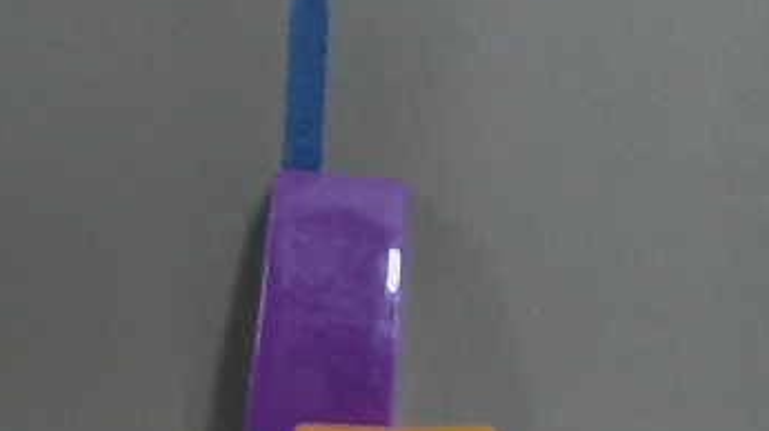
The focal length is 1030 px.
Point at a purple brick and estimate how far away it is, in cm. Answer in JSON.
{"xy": [336, 243], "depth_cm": 22.7}
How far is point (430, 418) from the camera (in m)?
0.252
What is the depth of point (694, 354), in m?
0.252
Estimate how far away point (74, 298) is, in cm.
25.4
